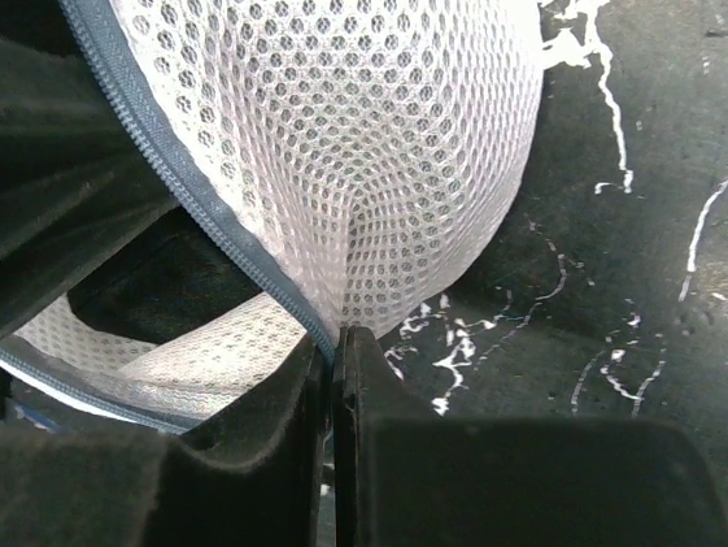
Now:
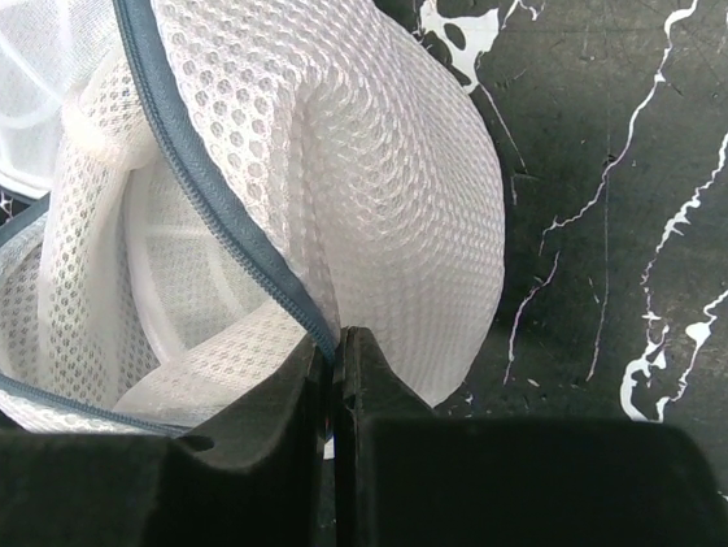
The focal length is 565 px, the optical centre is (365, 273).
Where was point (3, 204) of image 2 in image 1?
hidden
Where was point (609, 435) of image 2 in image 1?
on the gripper
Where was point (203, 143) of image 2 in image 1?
moved
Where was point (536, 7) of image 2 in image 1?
out of view
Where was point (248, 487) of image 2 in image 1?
on the gripper
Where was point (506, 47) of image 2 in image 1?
out of view
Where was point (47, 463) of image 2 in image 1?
on the gripper
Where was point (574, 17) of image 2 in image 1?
out of view
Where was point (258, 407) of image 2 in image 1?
on the gripper
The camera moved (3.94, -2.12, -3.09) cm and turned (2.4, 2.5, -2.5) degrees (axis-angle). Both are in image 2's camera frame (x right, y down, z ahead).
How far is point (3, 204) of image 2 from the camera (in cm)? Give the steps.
Match in image 1: hidden, so can't triangulate
Depth ≈ 28.3 cm
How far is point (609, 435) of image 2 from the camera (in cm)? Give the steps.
Match in image 1: it moves with the camera, so can't triangulate
Depth ≈ 3.5 cm
